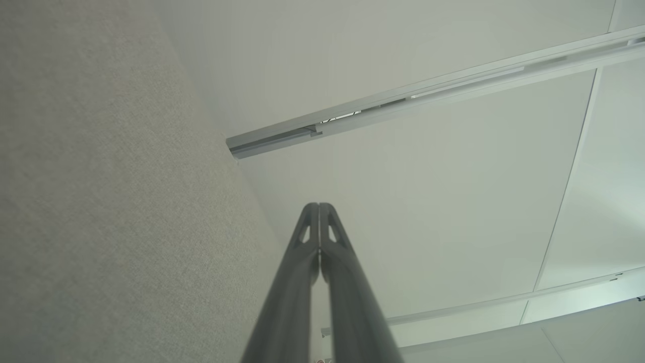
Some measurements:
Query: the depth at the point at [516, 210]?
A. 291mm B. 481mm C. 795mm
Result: C. 795mm
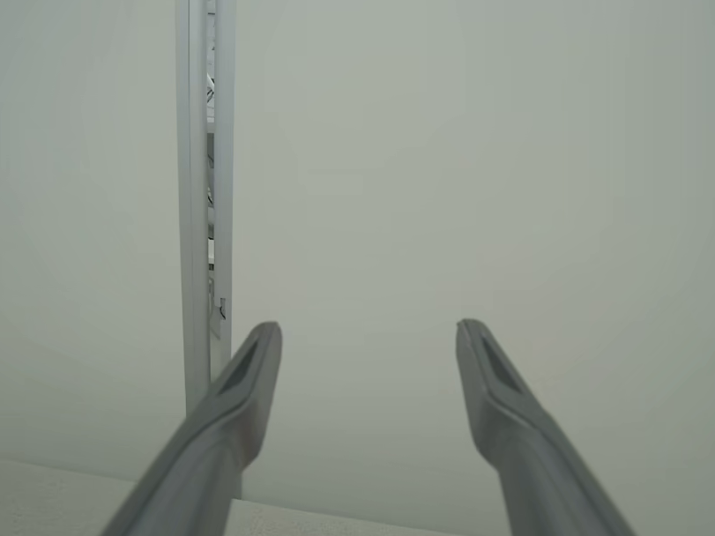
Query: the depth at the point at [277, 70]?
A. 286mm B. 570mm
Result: B. 570mm
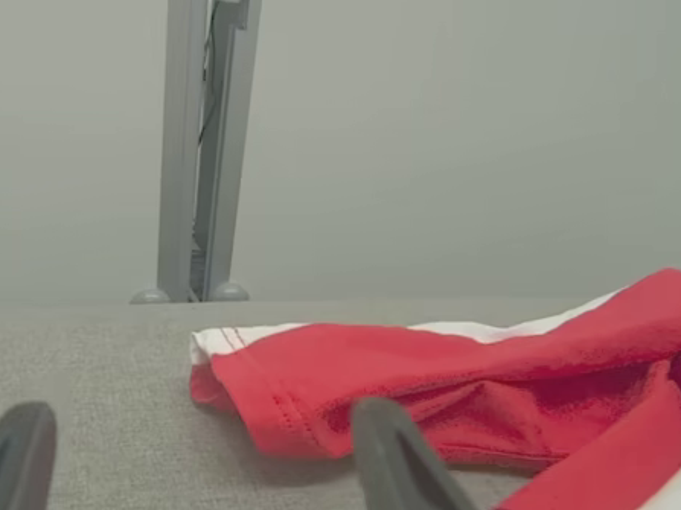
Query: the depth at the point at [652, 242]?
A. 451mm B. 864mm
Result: B. 864mm
